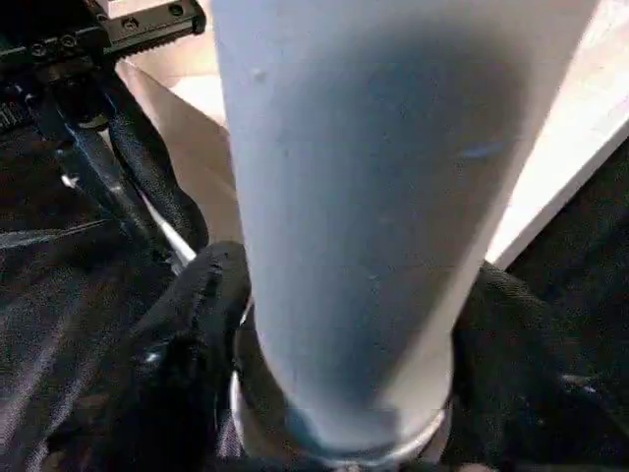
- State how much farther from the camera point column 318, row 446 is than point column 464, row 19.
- about 4.3 centimetres
